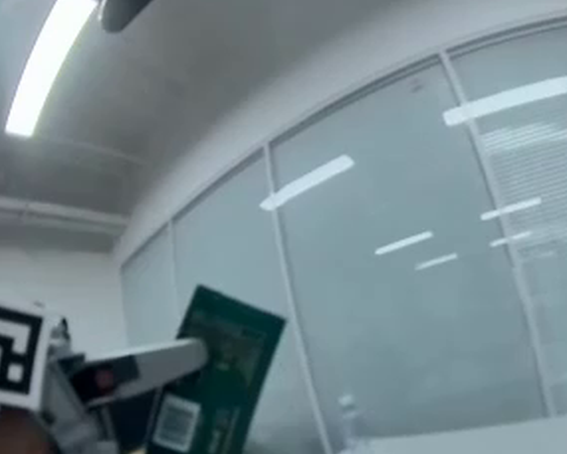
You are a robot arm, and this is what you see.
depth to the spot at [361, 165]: 1.48 m
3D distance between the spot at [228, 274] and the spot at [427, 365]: 1.35 m
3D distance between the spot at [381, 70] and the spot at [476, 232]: 1.01 m
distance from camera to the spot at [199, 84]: 2.81 m
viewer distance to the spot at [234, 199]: 2.10 m
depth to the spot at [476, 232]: 1.02 m
